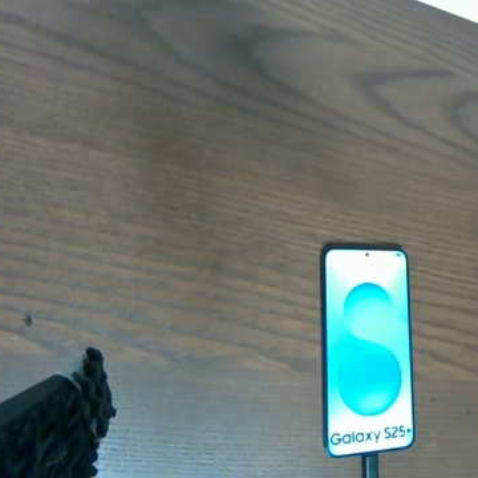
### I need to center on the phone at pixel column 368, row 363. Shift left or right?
right

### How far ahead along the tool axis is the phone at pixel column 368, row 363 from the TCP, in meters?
0.187 m

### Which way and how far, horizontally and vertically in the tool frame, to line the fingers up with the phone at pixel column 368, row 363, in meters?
0.049 m to the right and 0.161 m down

